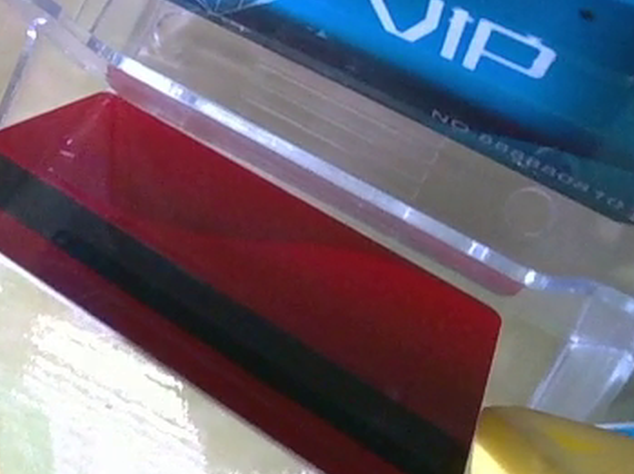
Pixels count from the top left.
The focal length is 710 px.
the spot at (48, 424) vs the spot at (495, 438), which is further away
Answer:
The spot at (48, 424)
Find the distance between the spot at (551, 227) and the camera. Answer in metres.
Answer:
About 0.128 m
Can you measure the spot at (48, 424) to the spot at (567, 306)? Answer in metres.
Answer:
About 0.103 m
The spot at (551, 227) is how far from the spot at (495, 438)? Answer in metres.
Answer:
About 0.047 m
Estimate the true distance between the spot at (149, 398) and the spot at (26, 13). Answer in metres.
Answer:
About 0.085 m
